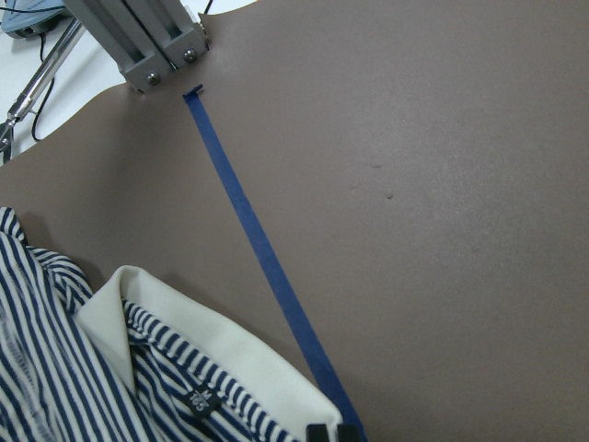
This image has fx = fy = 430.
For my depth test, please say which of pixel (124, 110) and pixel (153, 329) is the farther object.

pixel (124, 110)

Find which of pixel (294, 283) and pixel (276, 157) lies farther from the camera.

pixel (276, 157)

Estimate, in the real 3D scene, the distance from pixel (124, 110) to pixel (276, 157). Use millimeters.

148

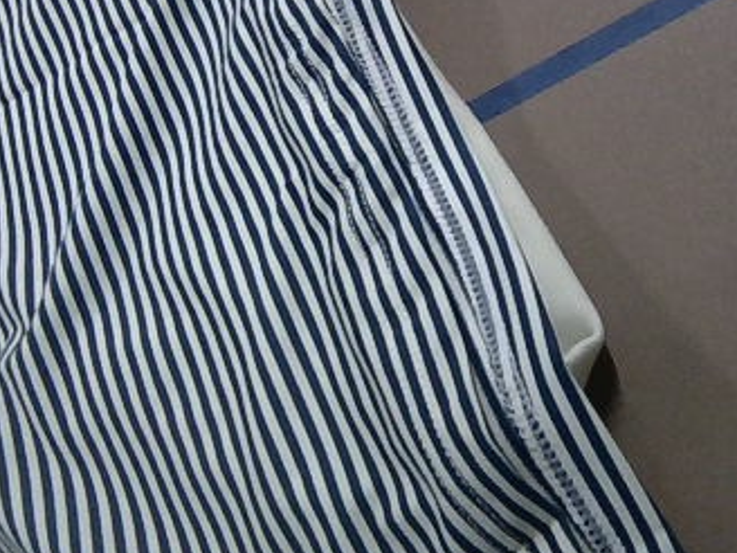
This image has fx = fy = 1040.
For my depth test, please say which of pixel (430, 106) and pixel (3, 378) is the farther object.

pixel (3, 378)

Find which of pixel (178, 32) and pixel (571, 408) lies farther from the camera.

pixel (178, 32)

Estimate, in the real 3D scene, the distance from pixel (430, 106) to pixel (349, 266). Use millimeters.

55

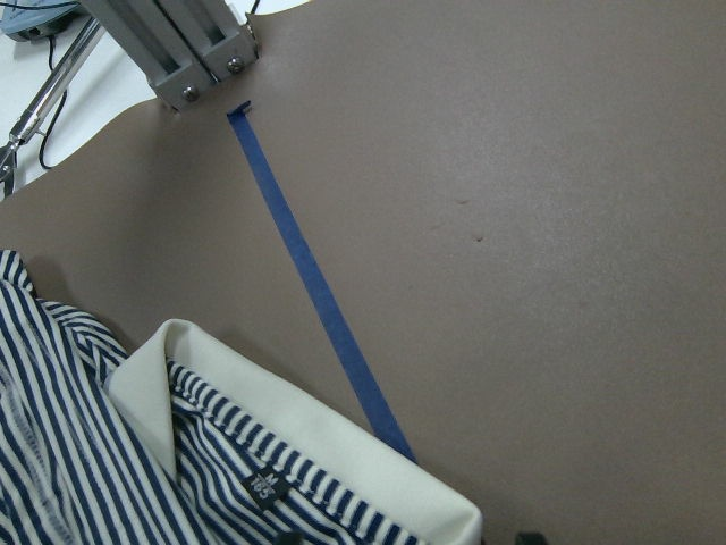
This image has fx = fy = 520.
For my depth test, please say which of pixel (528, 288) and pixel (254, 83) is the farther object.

pixel (254, 83)

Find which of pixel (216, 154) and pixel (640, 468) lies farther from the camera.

pixel (216, 154)

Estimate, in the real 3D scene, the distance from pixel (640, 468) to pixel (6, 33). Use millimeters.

799

